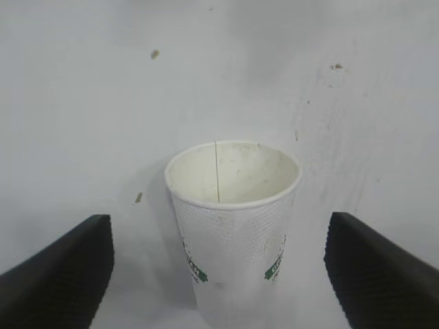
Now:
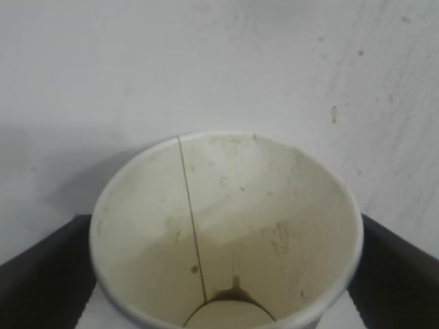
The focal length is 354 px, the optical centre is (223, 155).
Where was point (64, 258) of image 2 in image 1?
on the gripper
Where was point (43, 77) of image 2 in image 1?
[133, 103]
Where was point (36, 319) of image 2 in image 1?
on the gripper
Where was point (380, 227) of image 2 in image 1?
on the gripper
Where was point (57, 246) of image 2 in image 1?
on the gripper
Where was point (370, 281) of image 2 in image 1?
on the gripper
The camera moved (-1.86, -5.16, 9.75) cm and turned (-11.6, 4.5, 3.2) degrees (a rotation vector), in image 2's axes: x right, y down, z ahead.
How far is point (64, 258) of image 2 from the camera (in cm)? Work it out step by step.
In image 1: it moves with the camera, so can't triangulate
Estimated depth ≈ 9.8 cm
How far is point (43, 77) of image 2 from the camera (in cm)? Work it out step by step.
In image 1: (133, 103)
Lens distortion: small
Without the rotation = (133, 103) rotated by (11.6, -4.5, -3.2) degrees = (92, 31)
Shift in x = 92 − 43 = 49 px
Pixels from centre = 92 − 223 = -131 px
Depth = (focal length × move right − pixels from centre × move ahead) / shift = (354 × (-1.86) − (-131) × 9.75) / 49 = (-658.44 − (-1277.25)) / 49 = 618.81 / 49 = 12.6 cm
